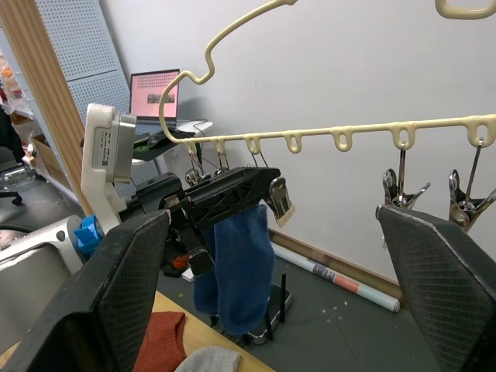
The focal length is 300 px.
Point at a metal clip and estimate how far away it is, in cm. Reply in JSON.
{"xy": [277, 199], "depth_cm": 21.2}
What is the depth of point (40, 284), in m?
0.170
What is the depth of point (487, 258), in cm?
6.6
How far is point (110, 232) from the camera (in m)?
0.080
